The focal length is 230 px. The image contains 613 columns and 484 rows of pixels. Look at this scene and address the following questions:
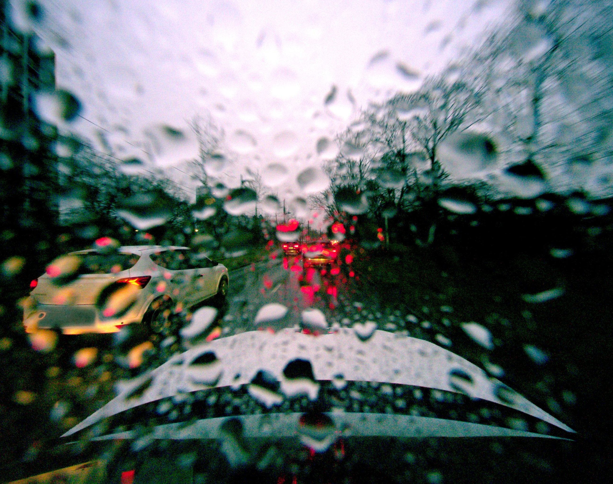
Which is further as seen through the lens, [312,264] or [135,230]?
[135,230]

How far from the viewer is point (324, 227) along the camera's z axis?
11.4 m

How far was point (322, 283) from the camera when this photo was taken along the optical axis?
11233 millimetres

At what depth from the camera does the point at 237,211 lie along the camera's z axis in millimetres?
42972

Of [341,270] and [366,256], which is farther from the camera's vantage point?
[366,256]

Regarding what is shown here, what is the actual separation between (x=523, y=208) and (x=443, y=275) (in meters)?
4.59

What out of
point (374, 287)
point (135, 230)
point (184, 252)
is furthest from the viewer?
point (135, 230)

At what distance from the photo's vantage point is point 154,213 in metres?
37.7

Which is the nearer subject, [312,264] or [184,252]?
[184,252]

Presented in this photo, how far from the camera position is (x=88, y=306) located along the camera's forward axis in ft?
8.87

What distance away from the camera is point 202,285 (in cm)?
513

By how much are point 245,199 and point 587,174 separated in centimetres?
2190

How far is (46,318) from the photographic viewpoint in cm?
257

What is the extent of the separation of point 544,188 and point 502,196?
1381 millimetres

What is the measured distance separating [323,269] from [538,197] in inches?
345

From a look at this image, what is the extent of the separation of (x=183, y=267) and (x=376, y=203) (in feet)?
127

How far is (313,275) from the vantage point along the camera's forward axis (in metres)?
11.3

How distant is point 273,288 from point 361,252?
13.1 meters

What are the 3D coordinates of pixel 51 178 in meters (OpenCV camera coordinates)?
(-14.61, -3.44, 12.94)

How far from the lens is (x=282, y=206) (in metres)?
32.5

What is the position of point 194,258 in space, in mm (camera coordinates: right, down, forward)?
(-2502, 382, 4944)

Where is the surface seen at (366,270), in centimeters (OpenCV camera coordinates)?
(249, 132, 1016)

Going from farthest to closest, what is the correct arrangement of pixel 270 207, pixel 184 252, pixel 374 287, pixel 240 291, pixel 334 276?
1. pixel 270 207
2. pixel 334 276
3. pixel 374 287
4. pixel 240 291
5. pixel 184 252
